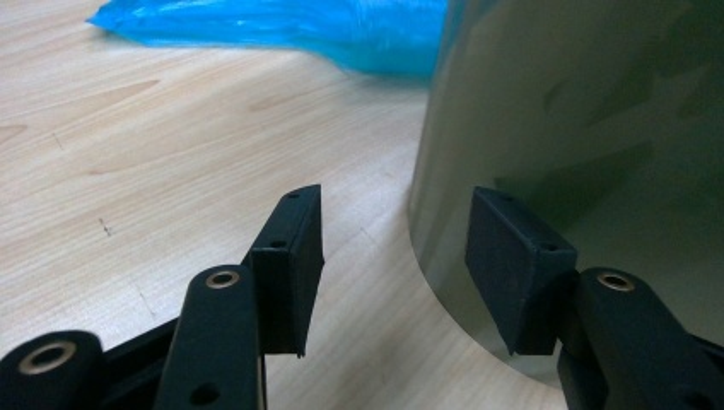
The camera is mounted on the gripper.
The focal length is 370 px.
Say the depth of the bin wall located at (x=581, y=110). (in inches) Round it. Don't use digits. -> Three inches
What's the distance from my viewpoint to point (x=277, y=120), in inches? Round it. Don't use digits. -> Nine inches
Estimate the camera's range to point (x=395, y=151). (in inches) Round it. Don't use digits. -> Nine inches
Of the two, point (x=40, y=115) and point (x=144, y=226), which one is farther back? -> Point (x=40, y=115)
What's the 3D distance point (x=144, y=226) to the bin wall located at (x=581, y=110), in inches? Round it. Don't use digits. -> Seven inches
